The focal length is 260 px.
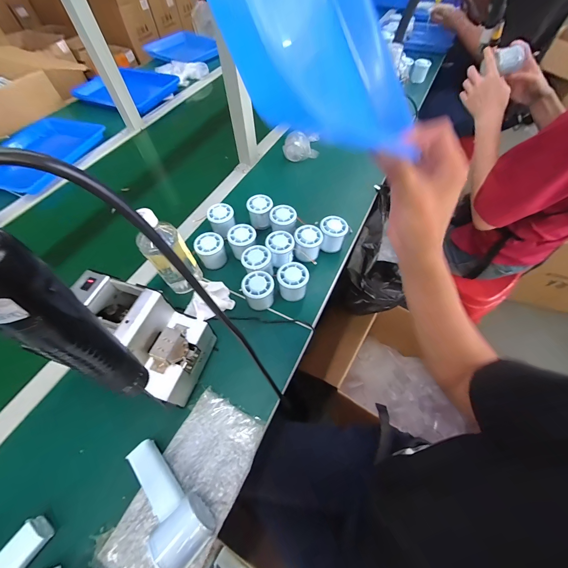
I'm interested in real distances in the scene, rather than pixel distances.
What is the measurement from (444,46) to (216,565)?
73.31 inches

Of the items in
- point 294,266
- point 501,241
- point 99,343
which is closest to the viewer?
point 99,343

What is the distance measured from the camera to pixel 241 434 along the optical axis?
1.309 ft

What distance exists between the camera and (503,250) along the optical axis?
706 millimetres

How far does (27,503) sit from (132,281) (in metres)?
0.37

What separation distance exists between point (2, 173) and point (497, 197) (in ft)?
4.19

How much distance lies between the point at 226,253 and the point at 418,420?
1014mm

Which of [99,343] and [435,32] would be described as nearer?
[99,343]

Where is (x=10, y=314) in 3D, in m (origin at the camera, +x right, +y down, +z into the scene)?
(-0.140, 0.015, 0.133)

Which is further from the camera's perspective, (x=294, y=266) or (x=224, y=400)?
(x=294, y=266)

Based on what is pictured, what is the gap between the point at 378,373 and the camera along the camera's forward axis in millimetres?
1128

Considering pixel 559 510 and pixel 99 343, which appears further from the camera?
pixel 559 510

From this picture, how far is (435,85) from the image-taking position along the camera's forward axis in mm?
1405

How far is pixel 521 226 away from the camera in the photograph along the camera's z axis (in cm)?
63.6

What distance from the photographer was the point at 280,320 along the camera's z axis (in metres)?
0.50

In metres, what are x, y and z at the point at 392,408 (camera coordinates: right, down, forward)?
(0.445, 0.513, 1.071)

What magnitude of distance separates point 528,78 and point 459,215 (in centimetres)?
34.2

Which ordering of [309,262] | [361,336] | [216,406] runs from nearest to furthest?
[216,406] → [309,262] → [361,336]

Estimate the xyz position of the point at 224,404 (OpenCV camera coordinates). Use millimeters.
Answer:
(-97, 196, 425)

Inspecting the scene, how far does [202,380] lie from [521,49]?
0.96m

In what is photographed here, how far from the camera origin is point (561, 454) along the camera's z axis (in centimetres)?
28.1

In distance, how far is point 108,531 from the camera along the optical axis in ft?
1.14

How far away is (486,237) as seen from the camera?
0.70 meters
